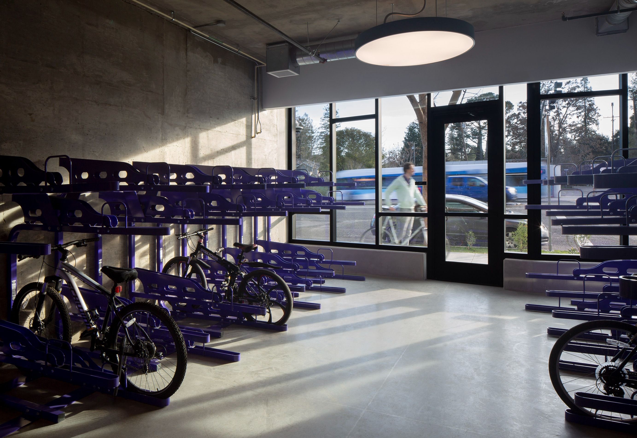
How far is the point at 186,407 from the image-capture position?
9.52 ft

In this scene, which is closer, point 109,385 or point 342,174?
point 109,385

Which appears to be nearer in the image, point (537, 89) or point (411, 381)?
point (411, 381)

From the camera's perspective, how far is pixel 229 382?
3283 millimetres

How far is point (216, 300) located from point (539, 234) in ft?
15.1

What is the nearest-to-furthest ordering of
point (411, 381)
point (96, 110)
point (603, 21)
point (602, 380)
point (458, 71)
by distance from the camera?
point (602, 380) → point (411, 381) → point (96, 110) → point (603, 21) → point (458, 71)

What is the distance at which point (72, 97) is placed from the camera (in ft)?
14.0

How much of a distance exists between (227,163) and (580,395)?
519 centimetres

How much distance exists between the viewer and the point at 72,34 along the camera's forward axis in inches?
167

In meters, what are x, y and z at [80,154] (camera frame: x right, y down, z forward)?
(-2.33, -0.63, 4.32)

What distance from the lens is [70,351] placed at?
289 cm

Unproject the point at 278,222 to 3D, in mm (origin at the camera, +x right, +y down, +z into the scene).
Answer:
(-705, 63, 7875)

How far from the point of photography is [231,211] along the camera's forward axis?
4.62m

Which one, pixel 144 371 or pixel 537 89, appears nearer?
pixel 144 371

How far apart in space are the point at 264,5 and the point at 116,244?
3170mm

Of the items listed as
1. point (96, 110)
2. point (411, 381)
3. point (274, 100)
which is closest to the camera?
point (411, 381)

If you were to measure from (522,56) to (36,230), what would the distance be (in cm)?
595

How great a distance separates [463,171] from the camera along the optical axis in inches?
265

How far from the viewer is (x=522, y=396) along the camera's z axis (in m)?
3.02

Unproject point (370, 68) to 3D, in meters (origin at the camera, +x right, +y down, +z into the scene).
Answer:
(0.79, -2.30, 6.79)

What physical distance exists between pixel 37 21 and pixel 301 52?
11.2 feet

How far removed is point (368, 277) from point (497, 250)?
6.58 feet

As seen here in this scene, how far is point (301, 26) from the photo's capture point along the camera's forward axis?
19.3 feet
